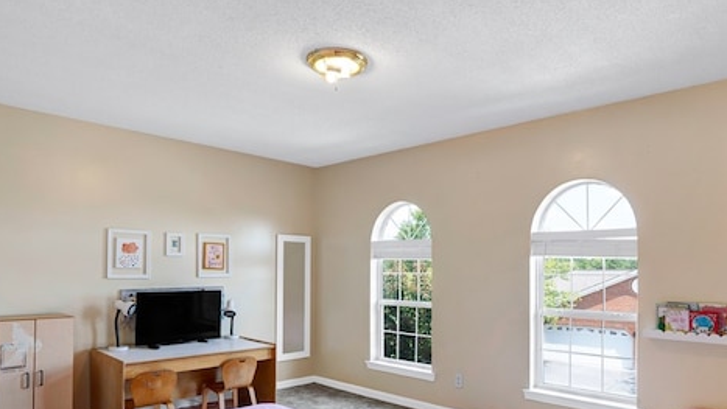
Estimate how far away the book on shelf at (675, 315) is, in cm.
335.5
